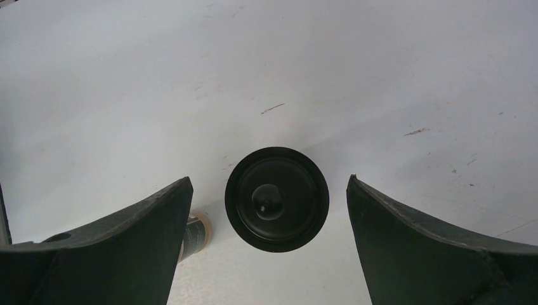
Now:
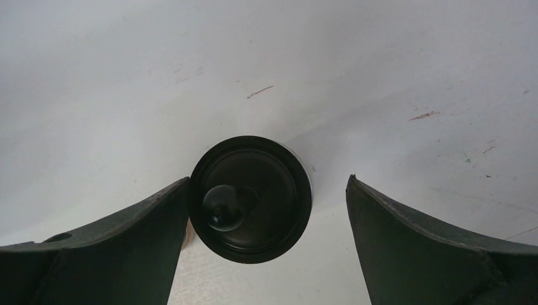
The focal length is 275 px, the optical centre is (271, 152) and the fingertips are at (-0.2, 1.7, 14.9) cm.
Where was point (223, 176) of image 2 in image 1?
[256, 180]
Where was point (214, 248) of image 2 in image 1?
[246, 239]
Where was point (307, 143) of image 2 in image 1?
[315, 154]
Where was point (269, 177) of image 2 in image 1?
[295, 180]
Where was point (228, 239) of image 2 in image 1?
[259, 231]
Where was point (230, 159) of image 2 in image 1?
[262, 166]
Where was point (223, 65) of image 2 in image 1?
[240, 83]
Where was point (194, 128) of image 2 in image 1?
[212, 140]
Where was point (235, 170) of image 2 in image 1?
[266, 175]
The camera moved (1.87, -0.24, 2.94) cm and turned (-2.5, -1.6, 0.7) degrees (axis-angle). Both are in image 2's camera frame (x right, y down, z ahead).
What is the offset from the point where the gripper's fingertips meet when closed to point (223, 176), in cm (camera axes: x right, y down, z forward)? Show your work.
Same point in image 1: (256, 180)
Lens distortion: small
Without the rotation = (256, 180) rotated by (2.5, 1.6, -0.7) degrees = (264, 168)
Parallax in x = 264 - 223 = 41 px
Pixels from centre = 264 - 271 = -7 px
Depth = (focal length × move right - pixels from centre × move ahead) / parallax = (275 × 1.87 - (-7) × 2.94) / 41 = (514.25 - (-20.58)) / 41 = 534.83 / 41 = 13.0 cm
Right of the camera = (x - centre x) × depth / focal length = (223 - 271) × 13.0 / 275 = -2.3 cm
Down from the camera = (y - centre y) × depth / focal length = (176 - 152) × 13.0 / 275 = 1.1 cm
From the fingertips = (right, down, depth) - fingertips = (-2.3, 1.1, 13.0) - (-0.2, 1.7, 14.9) = (-2.1, -0.6, -1.9) cm
Between the fingers? no
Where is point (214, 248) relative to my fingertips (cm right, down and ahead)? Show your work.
Same point in image 1: (246, 239)
Lens distortion: small
Without the rotation = (246, 239) rotated by (2.5, 1.6, -0.7) degrees = (255, 226)
Parallax in x = 255 - 214 = 41 px
Pixels from centre = 255 - 271 = -16 px
Depth = (focal length × move right - pixels from centre × move ahead) / parallax = (275 × 1.87 - (-16) × 2.94) / 41 = (514.25 - (-47.04)) / 41 = 561.29 / 41 = 13.7 cm
Right of the camera = (x - centre x) × depth / focal length = (214 - 271) × 13.7 / 275 = -2.8 cm
Down from the camera = (y - centre y) × depth / focal length = (248 - 152) × 13.7 / 275 = 4.8 cm
From the fingertips = (right, down, depth) - fingertips = (-2.8, 4.8, 13.7) - (-0.2, 1.7, 14.9) = (-2.6, 3.1, -1.2) cm
Between the fingers? maybe
